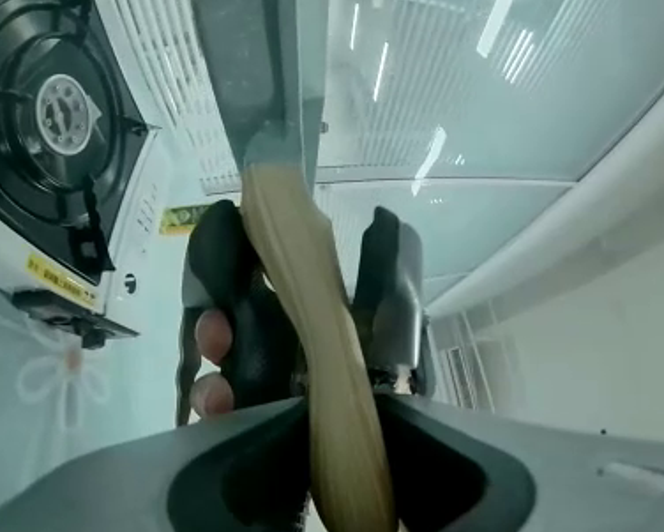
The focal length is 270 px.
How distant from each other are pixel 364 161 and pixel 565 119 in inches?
27.17

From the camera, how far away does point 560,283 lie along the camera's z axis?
6.400 ft

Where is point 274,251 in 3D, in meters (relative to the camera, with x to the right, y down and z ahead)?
(-0.021, -0.005, 0.098)

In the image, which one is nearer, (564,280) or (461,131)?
(461,131)

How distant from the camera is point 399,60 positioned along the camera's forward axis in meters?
0.500

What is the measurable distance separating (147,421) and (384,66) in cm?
80.5

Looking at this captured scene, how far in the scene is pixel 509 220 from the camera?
1195mm

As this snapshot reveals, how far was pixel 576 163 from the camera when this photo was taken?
2.671 feet

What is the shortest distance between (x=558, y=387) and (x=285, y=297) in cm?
308.1

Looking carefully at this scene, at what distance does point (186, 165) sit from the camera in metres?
0.664

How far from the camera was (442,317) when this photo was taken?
135.93 inches

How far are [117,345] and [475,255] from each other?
1.739 meters

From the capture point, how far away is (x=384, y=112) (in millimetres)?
625

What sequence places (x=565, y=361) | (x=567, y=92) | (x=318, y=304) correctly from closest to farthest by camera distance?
(x=318, y=304)
(x=567, y=92)
(x=565, y=361)

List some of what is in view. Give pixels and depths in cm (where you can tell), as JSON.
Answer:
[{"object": "handle", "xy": [322, 350], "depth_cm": 9.0}, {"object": "pan", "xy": [260, 32]}]

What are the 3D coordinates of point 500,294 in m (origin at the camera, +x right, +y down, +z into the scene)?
(1.946, 0.327, 2.758)

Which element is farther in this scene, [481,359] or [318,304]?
[481,359]

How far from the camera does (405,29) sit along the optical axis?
43.5cm
